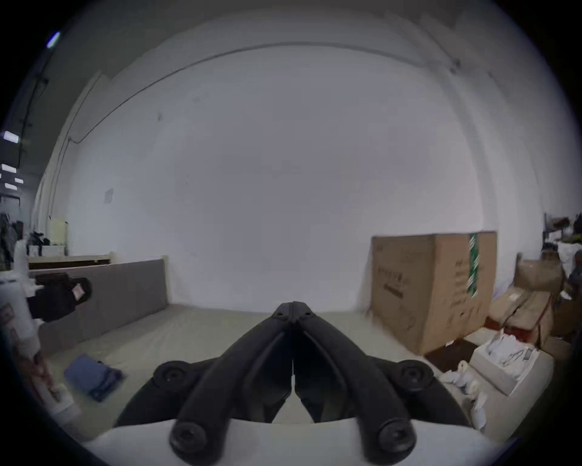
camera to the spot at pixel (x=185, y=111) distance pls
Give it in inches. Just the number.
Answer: 47.8
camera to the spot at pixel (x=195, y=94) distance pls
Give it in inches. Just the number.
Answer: 48.1
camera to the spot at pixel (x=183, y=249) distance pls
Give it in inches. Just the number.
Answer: 44.9
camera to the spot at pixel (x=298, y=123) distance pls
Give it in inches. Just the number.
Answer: 44.5
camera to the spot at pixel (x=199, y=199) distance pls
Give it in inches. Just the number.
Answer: 45.4
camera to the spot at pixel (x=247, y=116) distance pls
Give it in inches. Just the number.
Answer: 45.7
